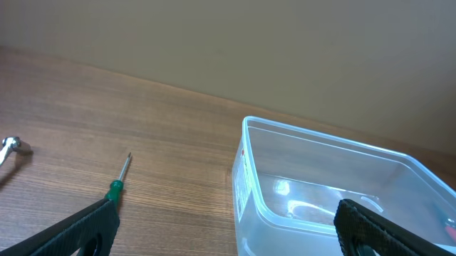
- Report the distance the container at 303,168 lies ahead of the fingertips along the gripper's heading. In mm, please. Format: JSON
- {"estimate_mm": 246}
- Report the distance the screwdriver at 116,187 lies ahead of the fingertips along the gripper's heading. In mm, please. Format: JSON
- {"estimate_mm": 145}
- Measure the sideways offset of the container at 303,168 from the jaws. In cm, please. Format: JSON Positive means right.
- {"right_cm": 12.5}
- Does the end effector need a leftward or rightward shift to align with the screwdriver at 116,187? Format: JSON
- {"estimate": "left"}
